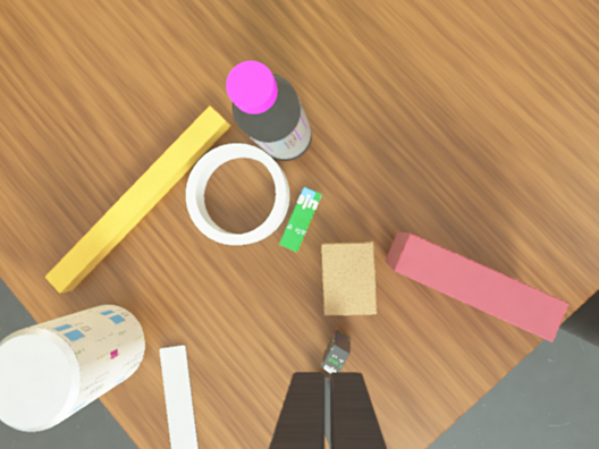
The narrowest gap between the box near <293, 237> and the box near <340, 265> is 1.9 cm.
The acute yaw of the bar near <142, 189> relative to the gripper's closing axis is 46 degrees.
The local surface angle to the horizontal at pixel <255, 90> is 0 degrees.
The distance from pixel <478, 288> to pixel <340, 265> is 12.2 cm.
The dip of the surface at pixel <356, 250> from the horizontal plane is 1 degree.
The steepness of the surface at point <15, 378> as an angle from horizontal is 0 degrees.
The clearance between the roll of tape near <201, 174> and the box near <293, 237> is 0.7 cm.
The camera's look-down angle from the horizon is 83 degrees.
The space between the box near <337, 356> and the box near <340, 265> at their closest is 1.7 cm.
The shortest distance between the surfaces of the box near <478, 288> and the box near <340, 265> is 1.1 cm.
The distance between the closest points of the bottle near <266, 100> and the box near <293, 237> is 2.9 cm.
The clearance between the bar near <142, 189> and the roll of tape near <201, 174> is 1.0 cm.
